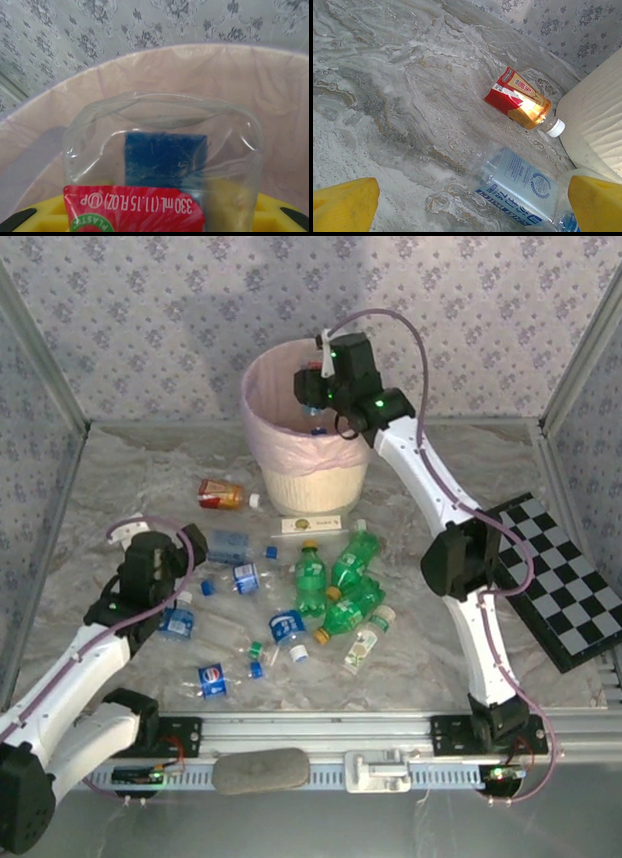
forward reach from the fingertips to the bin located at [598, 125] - 0.17 m
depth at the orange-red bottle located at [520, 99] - 0.28 m
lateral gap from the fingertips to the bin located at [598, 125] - right 0.18 m
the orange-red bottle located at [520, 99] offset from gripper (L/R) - right 0.07 m
